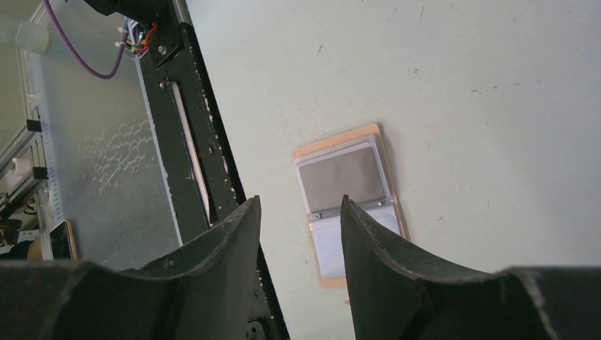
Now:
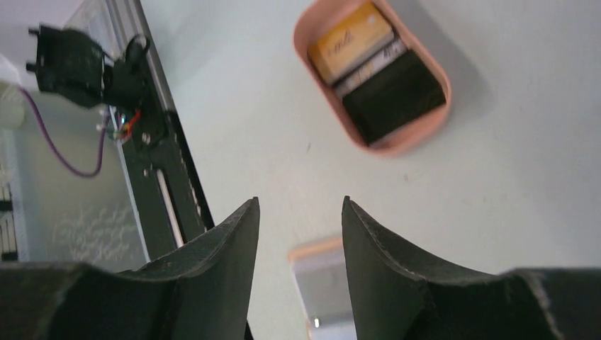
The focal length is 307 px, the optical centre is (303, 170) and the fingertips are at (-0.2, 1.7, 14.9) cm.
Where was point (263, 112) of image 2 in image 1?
[276, 18]
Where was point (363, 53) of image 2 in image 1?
out of view
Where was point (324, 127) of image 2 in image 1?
[335, 27]
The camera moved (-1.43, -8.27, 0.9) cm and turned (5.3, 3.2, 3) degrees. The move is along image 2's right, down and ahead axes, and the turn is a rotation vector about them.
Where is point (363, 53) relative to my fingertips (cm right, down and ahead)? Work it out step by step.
In image 1: out of view, so can't triangulate
Depth ≈ 32.4 cm
Right of the camera = (x − centre x) × depth / focal length = (363 − 303) × 32.4 / 307 = 6.3 cm
Down from the camera = (y − centre y) × depth / focal length = (53 − 170) × 32.4 / 307 = -12.3 cm
Offset = (right, down, depth) − fingertips = (6.3, -12.3, 32.4) − (-0.2, 1.7, 14.9) = (6.5, -14.0, 17.5) cm
Between the fingers? no
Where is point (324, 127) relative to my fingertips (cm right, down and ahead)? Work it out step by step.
In image 1: (335, 27)
Lens distortion: small
Corrected for the turn = (335, 27) rotated by (-5.3, -3.2, -3) degrees = (310, 60)
Shift in y = 60 − 127 = -67 px
Pixels from centre = 60 − 170 = -110 px
Depth = (focal length × move down − pixels from centre × move ahead) / shift = (307 × (-8.27) − (-110) × 0.9) / (-67) = (-2538.89 − (-99)) / (-67) = -2439.89 / (-67) = 36.4 cm
Right of the camera = (x − centre x) × depth / focal length = (324 − 303) × 36.4 / 307 = 2.5 cm
Down from the camera = (y − centre y) × depth / focal length = (127 − 170) × 36.4 / 307 = -5.1 cm
Offset = (right, down, depth) − fingertips = (2.5, -5.1, 36.4) − (-0.2, 1.7, 14.9) = (2.7, -6.8, 21.5) cm
Between the fingers? no
